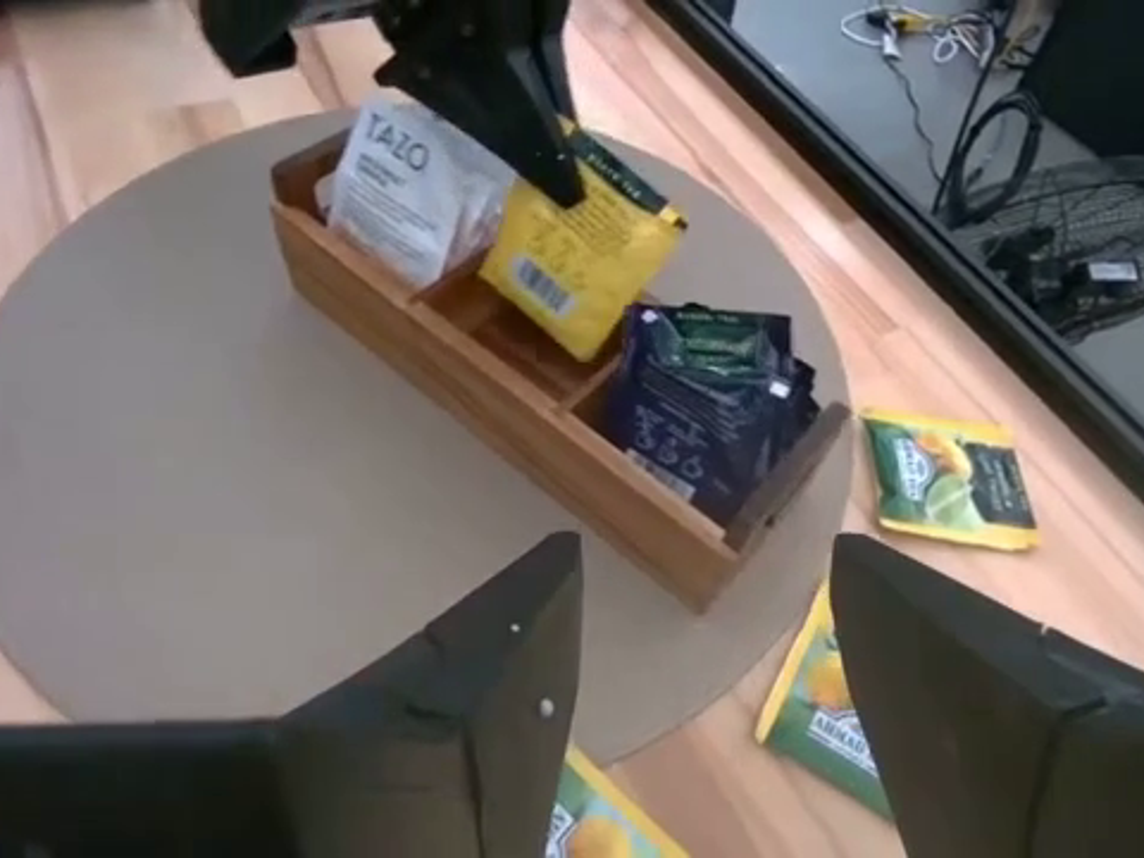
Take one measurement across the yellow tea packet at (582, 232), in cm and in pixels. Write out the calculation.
Actual span ≈ 7.2 cm
Edge pixels: (522, 310), (631, 170)
Apparent span = √((631 - 522)² + (310 - 170)²) = 177 px
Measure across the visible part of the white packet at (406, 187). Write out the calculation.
Actual span ≈ 6.5 cm
Edge pixels: (347, 146), (478, 237)
Apparent span = √((478 - 347)² + (237 - 146)²) = 160 px
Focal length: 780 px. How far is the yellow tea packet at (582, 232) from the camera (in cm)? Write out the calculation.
Depth = focal length · actual span / apparent span = 780 · 7.2 / 177 = 31.7 cm
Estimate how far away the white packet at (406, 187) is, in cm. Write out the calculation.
Depth = focal length · actual span / apparent span = 780 · 6.5 / 160 = 31.7 cm
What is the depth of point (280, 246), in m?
0.339
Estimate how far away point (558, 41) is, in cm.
28.4
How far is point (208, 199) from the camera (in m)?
0.386
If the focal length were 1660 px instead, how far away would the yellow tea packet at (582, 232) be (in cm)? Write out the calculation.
Depth = focal length · actual span / apparent span = 1660 · 7.2 / 177 = 67.5 cm
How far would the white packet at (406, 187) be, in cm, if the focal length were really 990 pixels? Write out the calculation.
Depth = focal length · actual span / apparent span = 990 · 6.5 / 160 = 40.2 cm
